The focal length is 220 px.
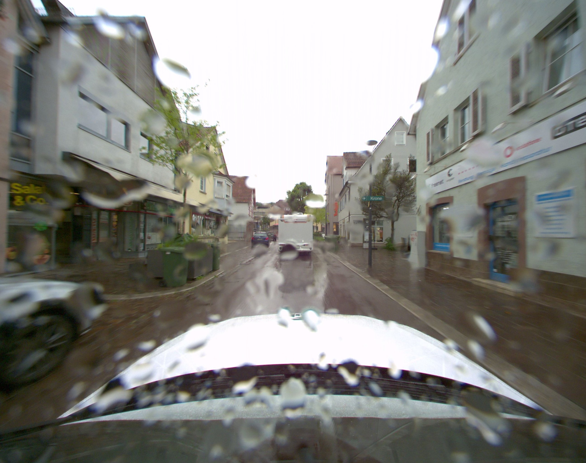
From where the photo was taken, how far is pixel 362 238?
21436mm

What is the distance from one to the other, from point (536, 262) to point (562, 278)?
54 cm

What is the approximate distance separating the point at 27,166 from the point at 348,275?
10436 millimetres

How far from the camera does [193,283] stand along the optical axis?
6.65 metres

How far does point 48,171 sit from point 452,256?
1319 centimetres

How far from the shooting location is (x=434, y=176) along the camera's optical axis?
8.46 metres

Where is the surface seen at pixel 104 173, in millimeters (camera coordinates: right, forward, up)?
(-7373, 8398, 2156)

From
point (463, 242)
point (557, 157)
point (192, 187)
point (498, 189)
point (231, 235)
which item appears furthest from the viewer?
point (231, 235)

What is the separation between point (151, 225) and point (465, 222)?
47.0 feet

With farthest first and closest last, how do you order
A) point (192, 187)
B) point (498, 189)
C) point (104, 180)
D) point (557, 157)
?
1. point (192, 187)
2. point (104, 180)
3. point (498, 189)
4. point (557, 157)

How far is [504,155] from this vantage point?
209 inches

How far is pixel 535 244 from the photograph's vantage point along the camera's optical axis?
15.1 feet

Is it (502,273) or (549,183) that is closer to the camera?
(549,183)

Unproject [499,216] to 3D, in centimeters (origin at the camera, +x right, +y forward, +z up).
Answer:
(523, 566, 35)

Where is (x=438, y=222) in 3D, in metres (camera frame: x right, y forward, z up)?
(6.12, 9.48, 0.35)

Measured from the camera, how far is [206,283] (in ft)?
22.0

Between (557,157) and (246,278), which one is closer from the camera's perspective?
(557,157)

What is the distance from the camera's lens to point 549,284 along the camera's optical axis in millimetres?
4282

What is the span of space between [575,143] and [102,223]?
1503 cm

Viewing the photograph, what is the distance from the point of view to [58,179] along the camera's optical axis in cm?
749

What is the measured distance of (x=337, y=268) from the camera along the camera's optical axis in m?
9.06

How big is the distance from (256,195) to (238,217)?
880 centimetres

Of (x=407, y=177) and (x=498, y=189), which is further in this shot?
(x=407, y=177)
